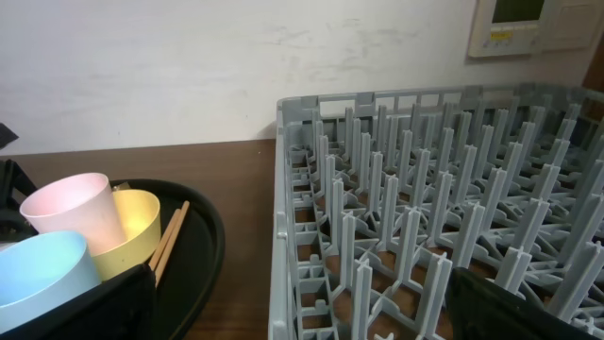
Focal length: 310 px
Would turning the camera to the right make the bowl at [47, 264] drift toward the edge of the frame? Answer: Yes.
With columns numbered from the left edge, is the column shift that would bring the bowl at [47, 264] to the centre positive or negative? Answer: Positive.
